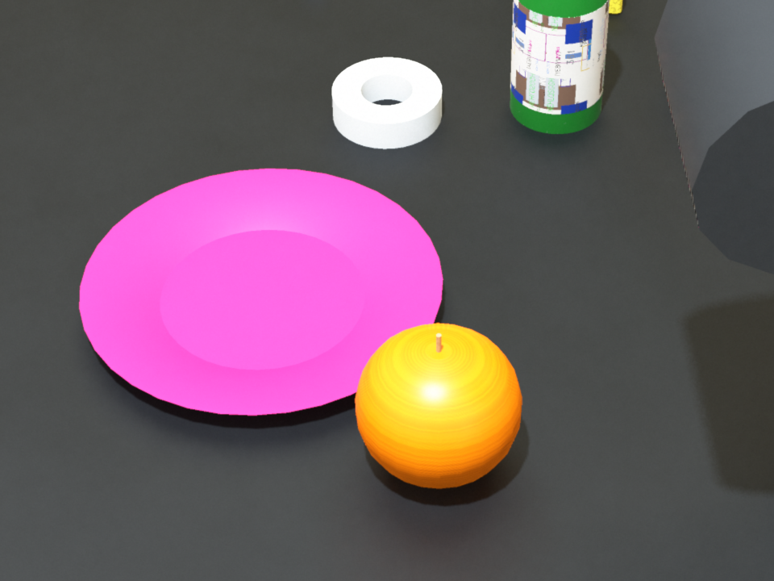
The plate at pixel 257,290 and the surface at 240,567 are 19.0 centimeters apart.
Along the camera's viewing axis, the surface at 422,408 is 86.2 centimeters out.
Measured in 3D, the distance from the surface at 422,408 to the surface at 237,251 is 21.6 centimeters.
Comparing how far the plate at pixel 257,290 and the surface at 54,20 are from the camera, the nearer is the plate at pixel 257,290.
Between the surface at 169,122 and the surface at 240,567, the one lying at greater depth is the surface at 169,122.
